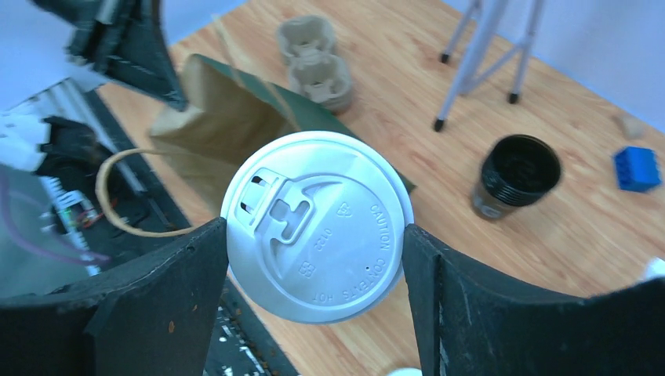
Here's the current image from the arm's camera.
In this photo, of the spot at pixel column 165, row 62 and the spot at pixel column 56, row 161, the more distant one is the spot at pixel column 56, row 161.
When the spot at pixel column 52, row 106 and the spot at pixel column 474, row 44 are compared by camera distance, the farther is the spot at pixel column 52, row 106.
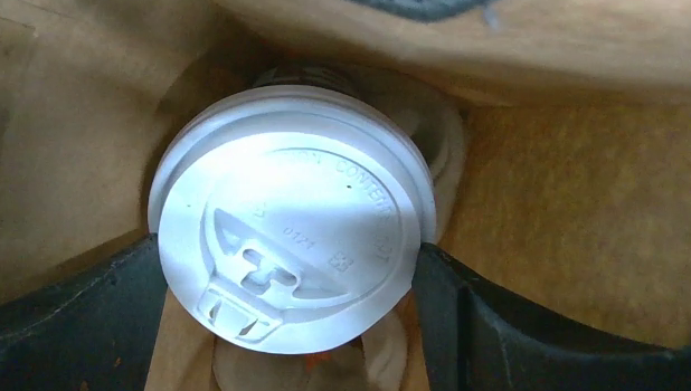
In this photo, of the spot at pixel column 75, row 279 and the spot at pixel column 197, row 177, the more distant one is the spot at pixel column 197, row 177.
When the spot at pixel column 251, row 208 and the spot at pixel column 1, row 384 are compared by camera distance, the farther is the spot at pixel column 251, row 208.
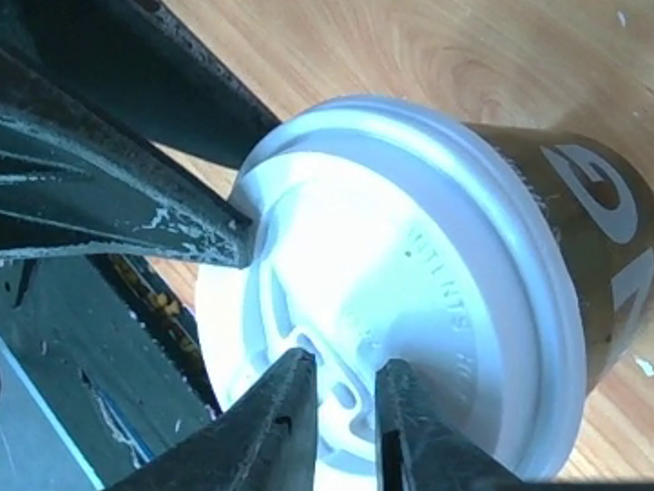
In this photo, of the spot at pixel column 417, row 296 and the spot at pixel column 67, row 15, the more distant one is the spot at pixel column 67, row 15.
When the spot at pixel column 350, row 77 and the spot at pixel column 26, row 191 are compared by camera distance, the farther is the spot at pixel column 350, row 77.
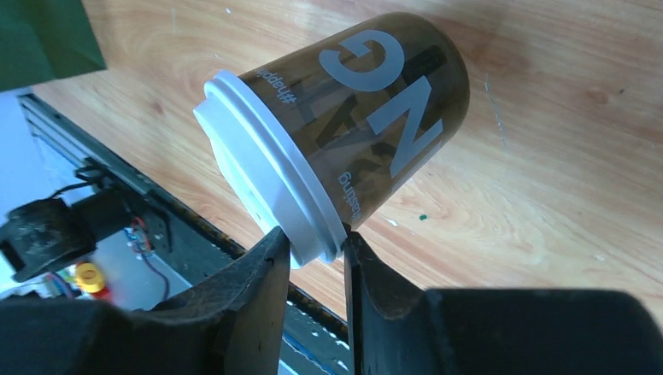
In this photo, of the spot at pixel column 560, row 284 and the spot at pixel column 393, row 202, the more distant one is the spot at pixel column 393, row 202.
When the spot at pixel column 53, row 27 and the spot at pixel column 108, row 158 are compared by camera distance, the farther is the spot at pixel column 108, row 158.
